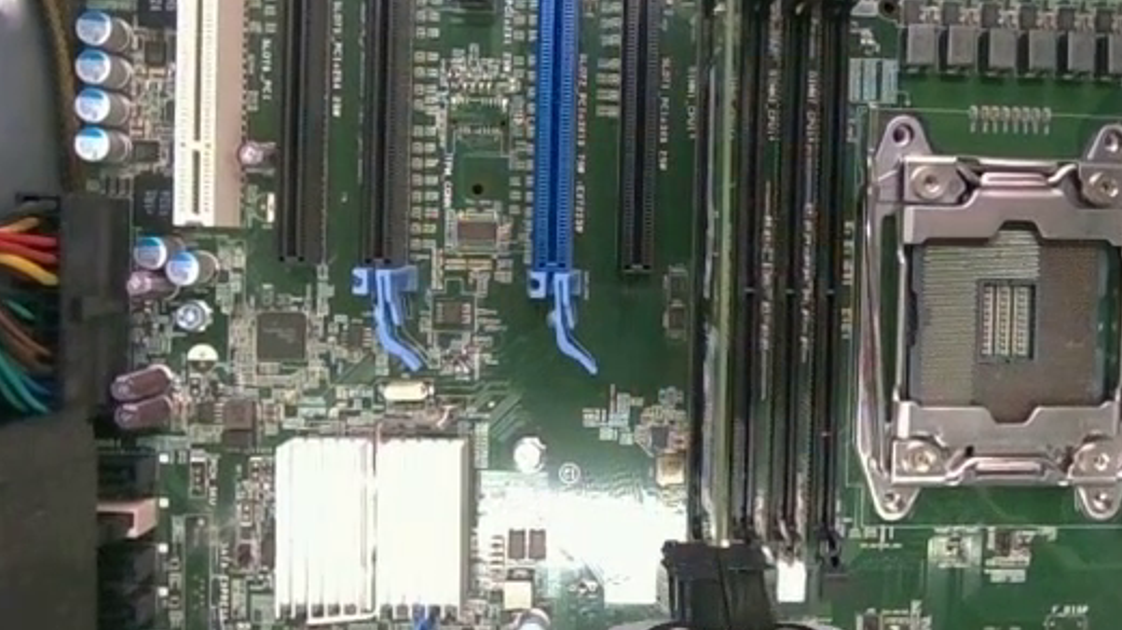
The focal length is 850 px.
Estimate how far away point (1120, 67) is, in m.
0.215
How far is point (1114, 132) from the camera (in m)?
0.221
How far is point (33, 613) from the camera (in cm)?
16.7
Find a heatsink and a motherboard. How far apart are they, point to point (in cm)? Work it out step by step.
Heatsink: at (372, 514), depth ≈ 20.4 cm
Motherboard: at (717, 139), depth ≈ 21.4 cm
Difference across the image ≈ 12.4 cm
Depth difference = 21.4 − 20.4 = 1.0 cm
Total distance = √(difference across the image² + depth difference²) = √(12.4² + 1.0²) = 12.4 cm
